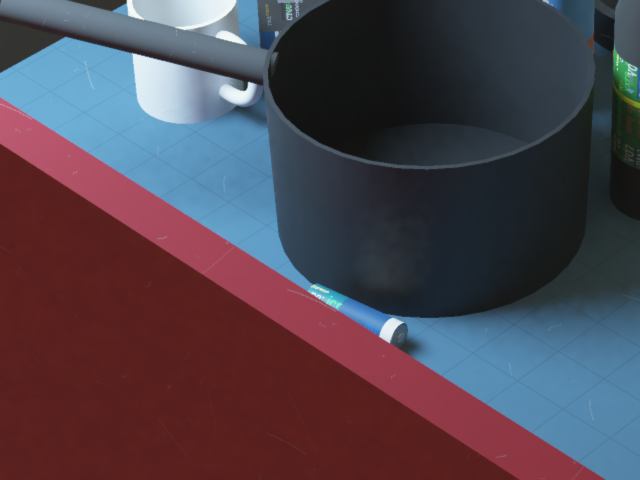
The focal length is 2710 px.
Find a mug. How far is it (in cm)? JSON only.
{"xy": [186, 85], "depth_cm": 177.4}
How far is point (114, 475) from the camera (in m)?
1.15
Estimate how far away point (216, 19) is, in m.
1.75
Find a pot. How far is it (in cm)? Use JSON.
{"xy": [404, 114], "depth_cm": 177.0}
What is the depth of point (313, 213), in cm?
161.7
